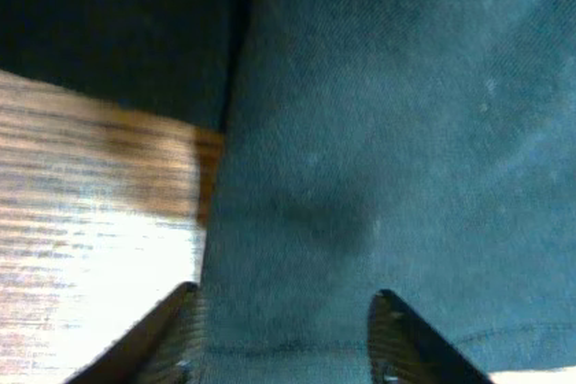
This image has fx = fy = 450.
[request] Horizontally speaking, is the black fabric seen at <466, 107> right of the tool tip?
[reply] Yes.
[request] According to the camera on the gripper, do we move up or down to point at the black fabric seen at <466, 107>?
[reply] Up.
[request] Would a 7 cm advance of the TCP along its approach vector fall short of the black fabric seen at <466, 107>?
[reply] No.
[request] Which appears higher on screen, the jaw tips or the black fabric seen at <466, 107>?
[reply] The black fabric seen at <466, 107>.
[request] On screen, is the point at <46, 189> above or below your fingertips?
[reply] Above.
